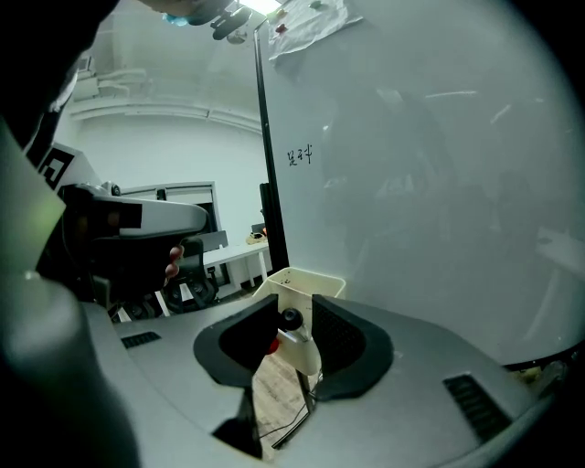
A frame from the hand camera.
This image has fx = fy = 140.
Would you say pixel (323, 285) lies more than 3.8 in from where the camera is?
yes
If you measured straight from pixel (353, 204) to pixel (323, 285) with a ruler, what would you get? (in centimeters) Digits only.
13.2
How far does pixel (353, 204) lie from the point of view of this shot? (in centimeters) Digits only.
16.2
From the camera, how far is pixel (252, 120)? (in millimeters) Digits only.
2017
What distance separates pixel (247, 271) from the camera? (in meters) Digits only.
2.293
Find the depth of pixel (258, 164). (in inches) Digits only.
95.0
